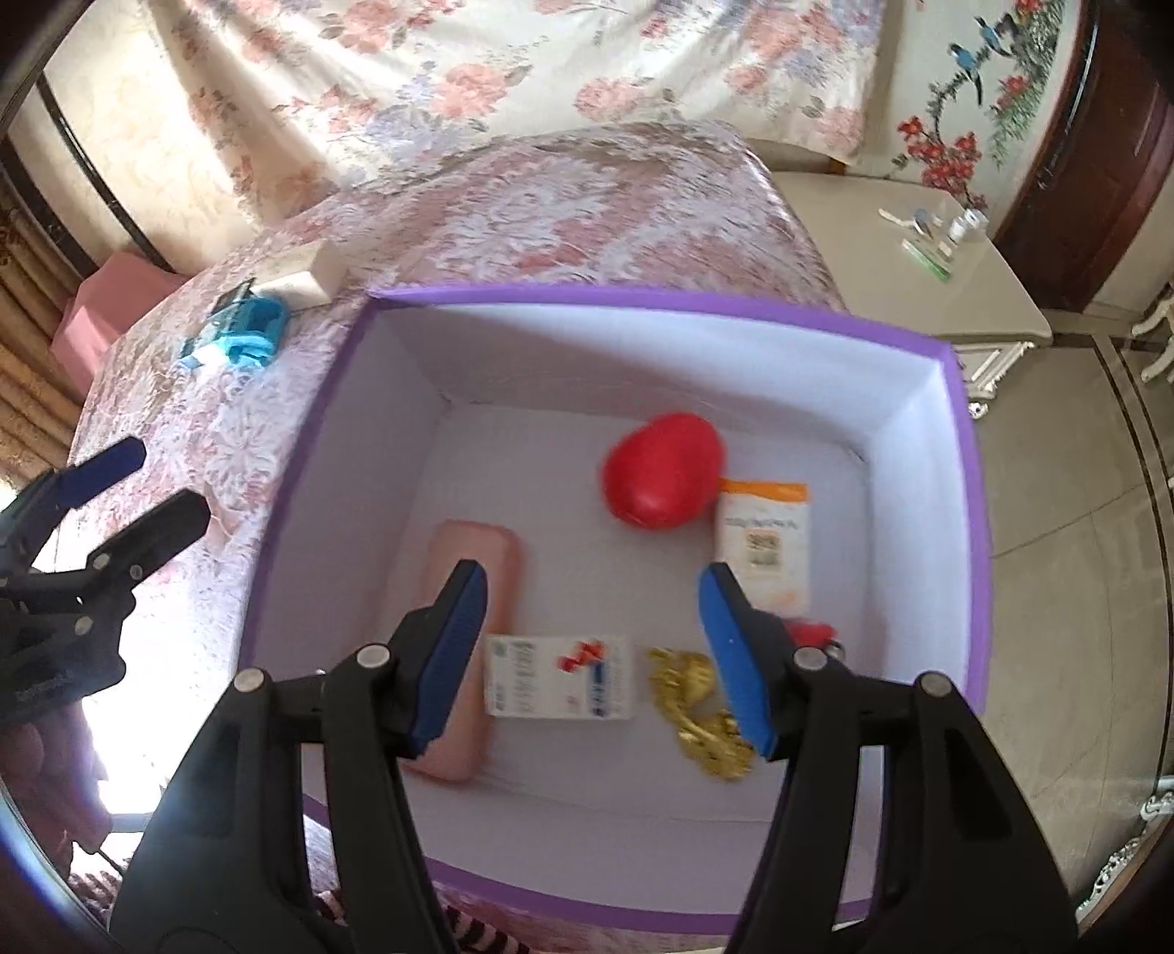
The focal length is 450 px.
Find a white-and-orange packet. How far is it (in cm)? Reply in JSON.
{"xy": [762, 544], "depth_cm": 21.3}
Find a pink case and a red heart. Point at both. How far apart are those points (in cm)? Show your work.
Pink case: at (478, 543), depth ≈ 22.9 cm
Red heart: at (660, 481), depth ≈ 20.8 cm
Difference in the image plane ≈ 9.7 cm
Depth difference = 22.9 − 20.8 = 2.1 cm
Total distance = √(difference in the image plane² + depth difference²) = √(9.7² + 2.1²) = 9.9 cm
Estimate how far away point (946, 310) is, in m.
0.565
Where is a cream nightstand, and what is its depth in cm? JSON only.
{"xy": [916, 279], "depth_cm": 59.3}
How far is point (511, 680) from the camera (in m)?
0.191
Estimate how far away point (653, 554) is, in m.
0.245
